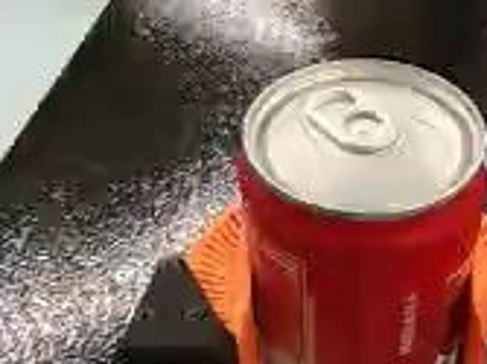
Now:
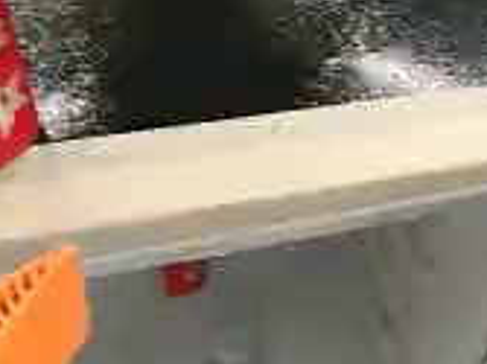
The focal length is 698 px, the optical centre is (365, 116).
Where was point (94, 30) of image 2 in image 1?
hidden
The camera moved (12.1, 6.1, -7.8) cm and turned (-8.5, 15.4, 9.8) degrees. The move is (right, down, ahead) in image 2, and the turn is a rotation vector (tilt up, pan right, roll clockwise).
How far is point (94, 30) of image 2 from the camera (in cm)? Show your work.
Same point in image 1: hidden, so can't triangulate
Depth by eye: about 37.3 cm
